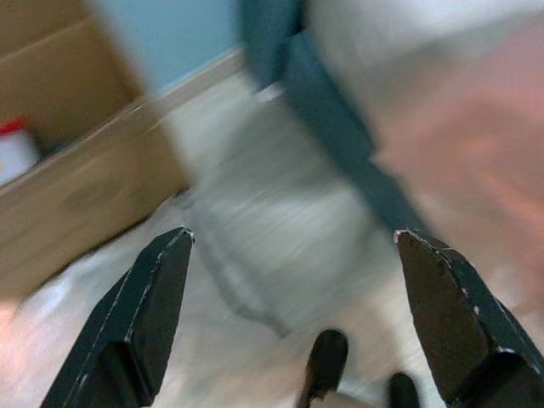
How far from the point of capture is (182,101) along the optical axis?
2.662ft

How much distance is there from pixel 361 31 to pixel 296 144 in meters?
0.373

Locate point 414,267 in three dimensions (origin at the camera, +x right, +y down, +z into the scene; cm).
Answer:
(4.1, 1.9, 10.0)

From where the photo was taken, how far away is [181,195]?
724 mm

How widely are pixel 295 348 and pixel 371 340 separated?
0.489 ft

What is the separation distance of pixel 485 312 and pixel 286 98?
83.6 centimetres

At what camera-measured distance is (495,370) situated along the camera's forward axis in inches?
2.60

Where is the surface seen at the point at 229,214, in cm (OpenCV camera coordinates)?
(-9.3, 2.5, 72.4)

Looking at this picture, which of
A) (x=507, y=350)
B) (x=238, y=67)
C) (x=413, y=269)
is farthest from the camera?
(x=238, y=67)

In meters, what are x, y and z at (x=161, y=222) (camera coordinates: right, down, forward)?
(-0.227, 0.039, 0.695)

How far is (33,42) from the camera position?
442 mm

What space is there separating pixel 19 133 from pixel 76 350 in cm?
57.6

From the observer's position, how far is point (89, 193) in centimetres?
45.0

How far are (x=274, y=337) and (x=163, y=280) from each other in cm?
60.7

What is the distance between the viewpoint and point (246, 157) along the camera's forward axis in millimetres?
797

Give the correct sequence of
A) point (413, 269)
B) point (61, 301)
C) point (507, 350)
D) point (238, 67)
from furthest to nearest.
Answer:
point (238, 67)
point (61, 301)
point (413, 269)
point (507, 350)

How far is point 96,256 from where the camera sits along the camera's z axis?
2.127 feet

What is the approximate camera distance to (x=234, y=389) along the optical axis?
24.20 inches

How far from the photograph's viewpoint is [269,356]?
633mm

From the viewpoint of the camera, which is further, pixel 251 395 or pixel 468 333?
pixel 251 395

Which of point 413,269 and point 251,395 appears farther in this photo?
point 251,395

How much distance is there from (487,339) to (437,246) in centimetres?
3.1

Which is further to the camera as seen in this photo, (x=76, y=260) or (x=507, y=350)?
(x=76, y=260)
